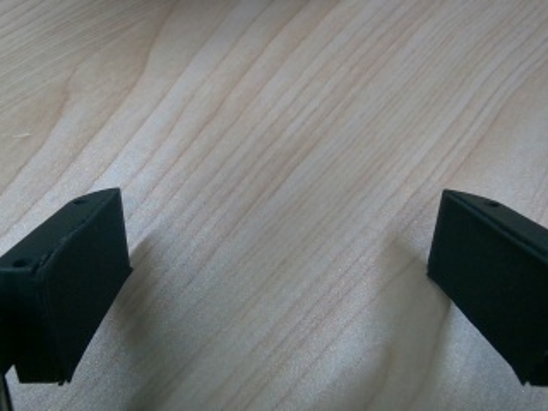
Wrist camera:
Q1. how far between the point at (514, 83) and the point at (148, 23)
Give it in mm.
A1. 136

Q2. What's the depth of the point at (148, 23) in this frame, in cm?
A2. 13.9

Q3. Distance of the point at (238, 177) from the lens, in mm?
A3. 113

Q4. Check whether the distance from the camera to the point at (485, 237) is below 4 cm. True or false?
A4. false

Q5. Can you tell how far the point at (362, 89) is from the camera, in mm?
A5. 131

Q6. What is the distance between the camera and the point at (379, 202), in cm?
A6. 11.3

